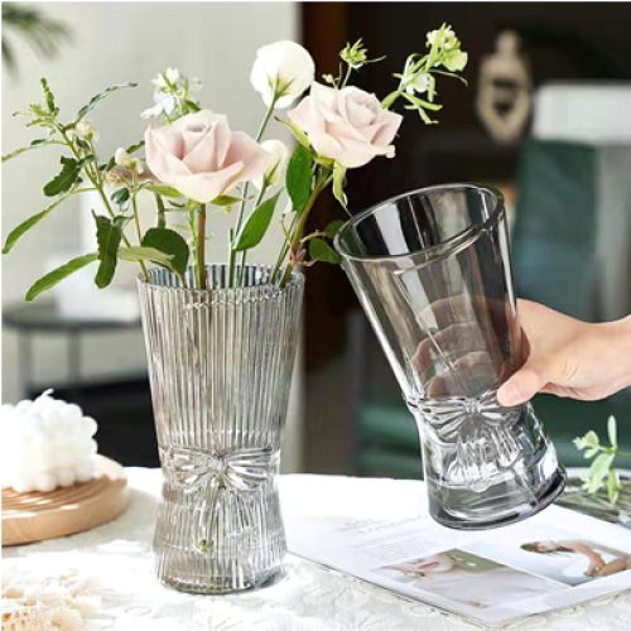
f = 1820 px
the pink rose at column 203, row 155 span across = 0.077 m
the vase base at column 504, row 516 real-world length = 0.083 m
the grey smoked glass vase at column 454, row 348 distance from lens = 1.160 m
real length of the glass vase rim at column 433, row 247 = 0.110 m
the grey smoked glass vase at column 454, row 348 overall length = 0.222 m
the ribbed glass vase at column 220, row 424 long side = 0.221 m
